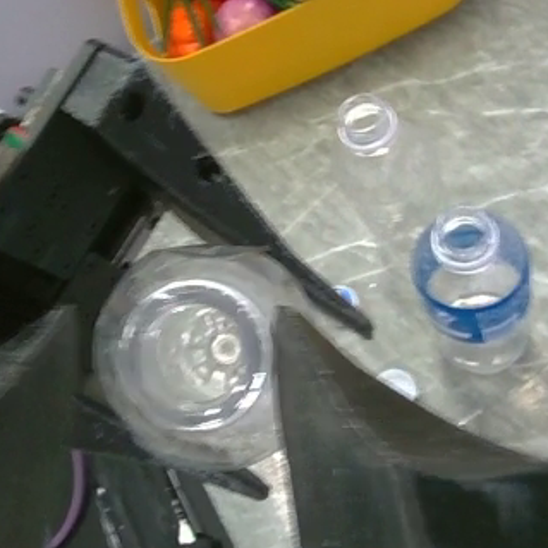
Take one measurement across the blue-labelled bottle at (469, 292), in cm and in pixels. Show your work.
Physical size ≈ 6.1 cm
Edges: (418, 292), (531, 292)
Size in pixels = 531 - 418 = 113 px
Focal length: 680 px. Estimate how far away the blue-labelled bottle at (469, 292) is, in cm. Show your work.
Distance = focal length * physical size / size in pixels = 680 * 6.1 / 113 = 36.7 cm
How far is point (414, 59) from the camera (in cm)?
61.2
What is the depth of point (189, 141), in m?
0.192
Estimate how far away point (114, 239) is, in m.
0.232
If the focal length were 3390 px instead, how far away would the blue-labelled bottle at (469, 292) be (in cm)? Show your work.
Distance = focal length * physical size / size in pixels = 3390 * 6.1 / 113 = 183.0 cm
